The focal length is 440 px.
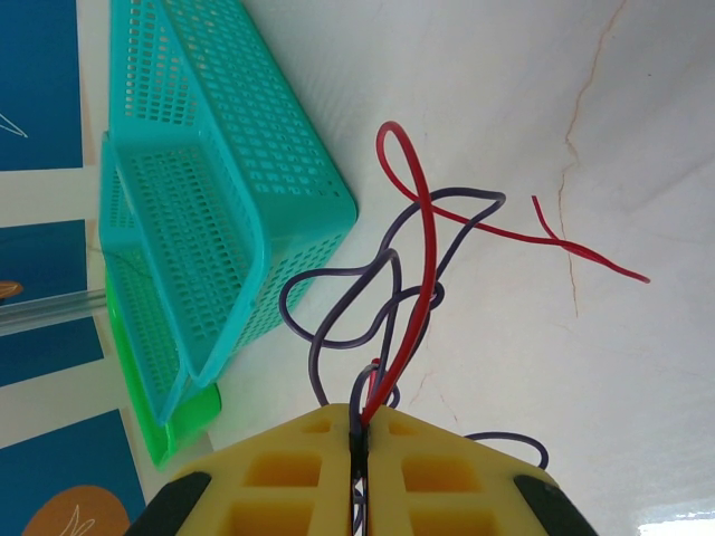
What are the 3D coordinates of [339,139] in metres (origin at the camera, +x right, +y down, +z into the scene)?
(-0.013, -0.101, 0.345)

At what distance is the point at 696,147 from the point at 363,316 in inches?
9.73

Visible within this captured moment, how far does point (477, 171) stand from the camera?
25.0 cm

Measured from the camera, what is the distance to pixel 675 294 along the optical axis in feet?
0.602

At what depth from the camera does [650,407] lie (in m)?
0.199

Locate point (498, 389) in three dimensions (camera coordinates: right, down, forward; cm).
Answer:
(8.7, 7.4, 26.6)

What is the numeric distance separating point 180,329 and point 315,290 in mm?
150

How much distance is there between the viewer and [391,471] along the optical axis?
6.4cm

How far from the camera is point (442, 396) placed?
0.307 meters

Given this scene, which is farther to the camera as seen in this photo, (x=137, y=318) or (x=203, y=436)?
(x=203, y=436)

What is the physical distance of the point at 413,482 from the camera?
0.231 feet

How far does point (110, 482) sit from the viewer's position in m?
0.778

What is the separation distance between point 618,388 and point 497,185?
0.387 ft

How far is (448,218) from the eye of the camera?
272 mm

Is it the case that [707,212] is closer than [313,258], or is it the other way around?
[707,212]

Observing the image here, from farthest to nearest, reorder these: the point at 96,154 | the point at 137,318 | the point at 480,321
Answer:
the point at 137,318 > the point at 96,154 > the point at 480,321

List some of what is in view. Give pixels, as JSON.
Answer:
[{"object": "looping red cable", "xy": [430, 239]}]

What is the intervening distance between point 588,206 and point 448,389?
155mm
